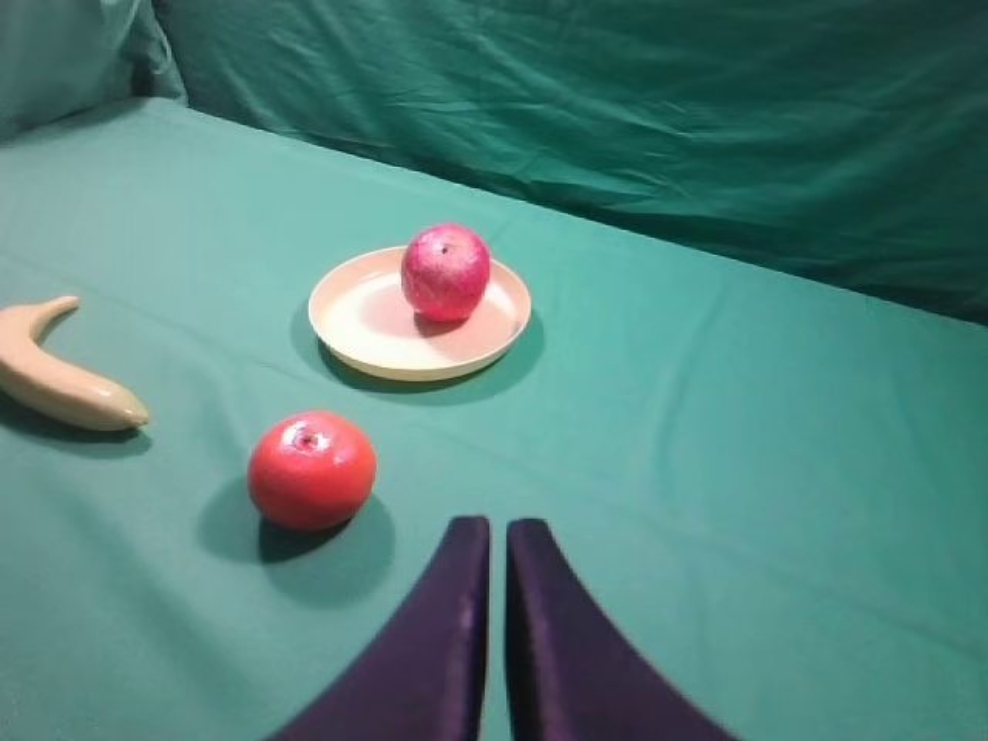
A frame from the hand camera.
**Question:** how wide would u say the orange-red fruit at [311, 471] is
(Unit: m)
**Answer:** roughly 0.074 m

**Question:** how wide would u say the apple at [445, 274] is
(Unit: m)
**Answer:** roughly 0.072 m

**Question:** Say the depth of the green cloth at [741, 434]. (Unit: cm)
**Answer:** About 57.7 cm.

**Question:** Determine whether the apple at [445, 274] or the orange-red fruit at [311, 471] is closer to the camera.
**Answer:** the orange-red fruit

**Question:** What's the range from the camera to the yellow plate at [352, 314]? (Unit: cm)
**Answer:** Looks like 66.3 cm.

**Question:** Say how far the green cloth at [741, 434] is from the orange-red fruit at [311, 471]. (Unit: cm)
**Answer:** Estimated: 31.0 cm.

